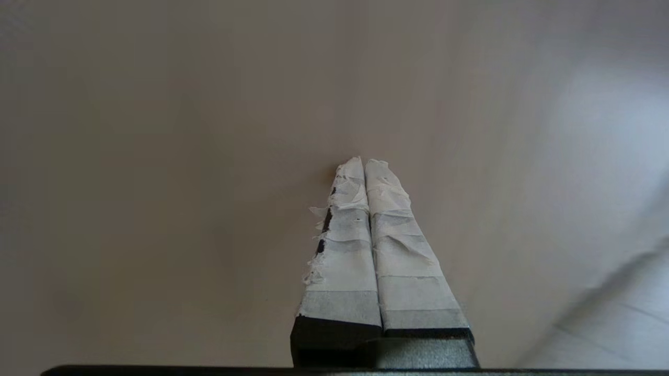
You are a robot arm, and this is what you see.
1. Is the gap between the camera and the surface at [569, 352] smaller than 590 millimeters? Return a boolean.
False
